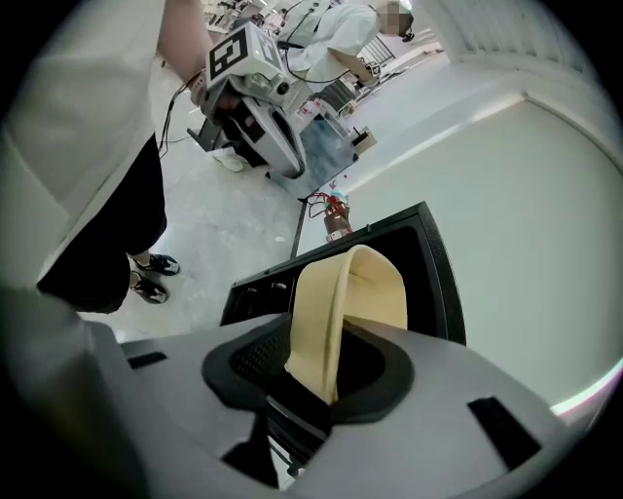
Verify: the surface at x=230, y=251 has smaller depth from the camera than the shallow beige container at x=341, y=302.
No.

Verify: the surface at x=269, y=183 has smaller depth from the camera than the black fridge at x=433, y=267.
No.

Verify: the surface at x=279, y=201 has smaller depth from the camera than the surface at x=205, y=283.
No.

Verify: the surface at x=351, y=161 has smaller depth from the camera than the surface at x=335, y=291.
No.

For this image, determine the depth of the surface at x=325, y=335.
3.6 inches.

